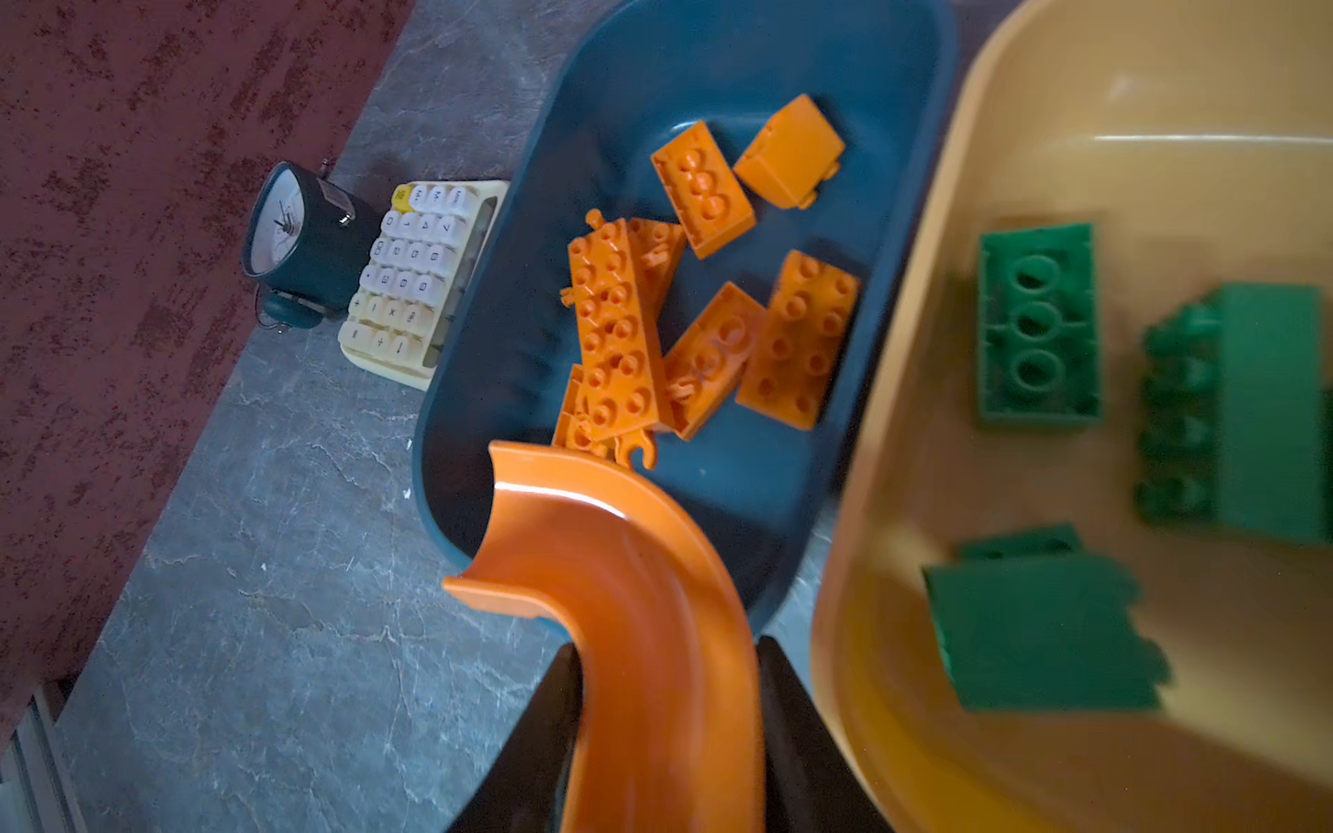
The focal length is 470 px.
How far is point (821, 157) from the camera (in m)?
0.210
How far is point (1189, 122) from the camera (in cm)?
16.3
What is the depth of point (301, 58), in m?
0.418
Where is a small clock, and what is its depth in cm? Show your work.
Pixel: (312, 235)
Opposite edges: (278, 320), (330, 183)
Span in pixels = √((330 − 278)² + (320 − 183)²) = 147 px
Physical span ≈ 9.6 cm
Distance = focal length × physical span / span in pixels = 470 × 9.6 / 147 = 30.7 cm
